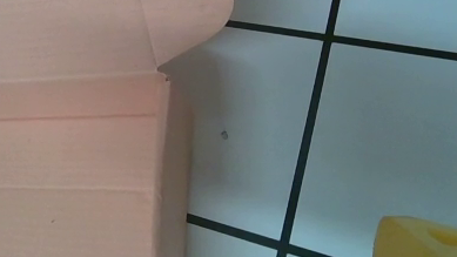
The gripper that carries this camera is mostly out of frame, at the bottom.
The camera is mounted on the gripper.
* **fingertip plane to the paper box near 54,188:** 0.12 m
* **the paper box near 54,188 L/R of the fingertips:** left
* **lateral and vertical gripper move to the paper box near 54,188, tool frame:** left by 0.06 m, then down by 0.08 m
